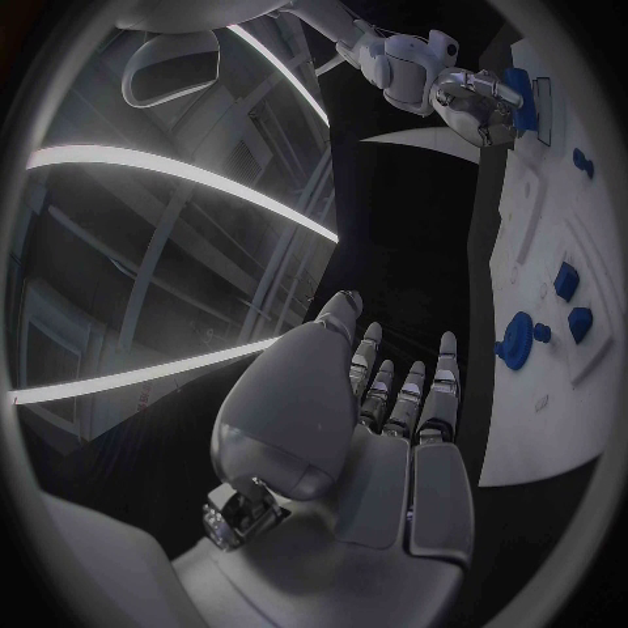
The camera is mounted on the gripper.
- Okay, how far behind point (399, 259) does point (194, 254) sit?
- 0.33 meters
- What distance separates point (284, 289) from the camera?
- 2.99 meters
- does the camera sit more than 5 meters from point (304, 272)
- no
